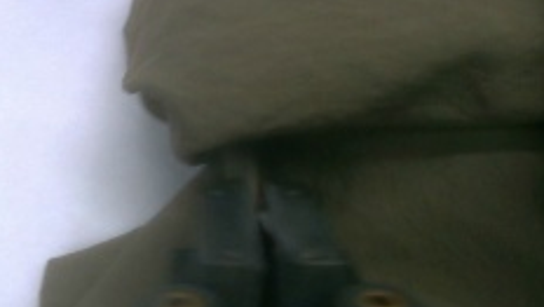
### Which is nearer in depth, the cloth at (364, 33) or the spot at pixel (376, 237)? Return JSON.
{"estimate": "cloth at (364, 33)"}

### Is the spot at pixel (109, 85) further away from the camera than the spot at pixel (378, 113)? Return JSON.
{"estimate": true}

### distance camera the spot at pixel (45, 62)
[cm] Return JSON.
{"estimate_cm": 14.7}

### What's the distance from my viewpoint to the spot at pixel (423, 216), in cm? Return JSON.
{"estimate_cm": 11.9}

